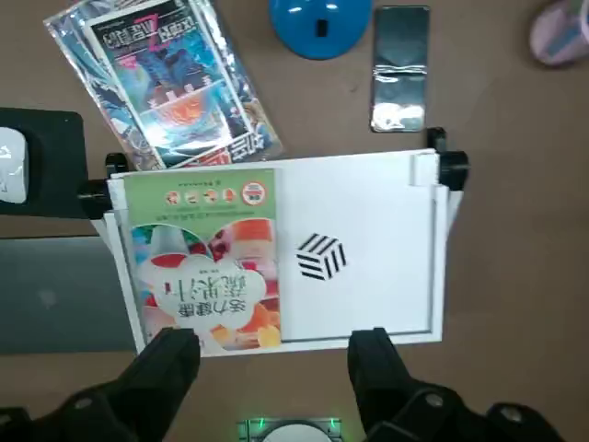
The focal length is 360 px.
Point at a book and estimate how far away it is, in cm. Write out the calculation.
Position in the image: (201, 241)
Endpoints: (131, 265), (276, 259)
Apparent size = √((276 - 131)² + (265 - 259)²) = 145 px
Actual size ≈ 18.7 cm
Distance from the camera = focal length × actual size / apparent size = 360 × 18.7 / 145 = 46.4 cm
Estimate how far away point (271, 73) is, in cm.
50.9
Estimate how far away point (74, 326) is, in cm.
61.1
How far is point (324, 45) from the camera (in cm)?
49.0
